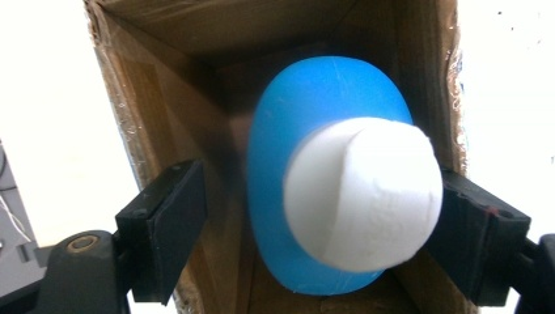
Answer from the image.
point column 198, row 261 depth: 11 cm.
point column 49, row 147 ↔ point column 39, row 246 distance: 11 cm.
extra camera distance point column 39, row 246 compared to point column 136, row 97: 20 cm.
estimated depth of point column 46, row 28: 25 cm.
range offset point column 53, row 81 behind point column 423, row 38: 17 cm.
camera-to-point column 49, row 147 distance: 27 cm.
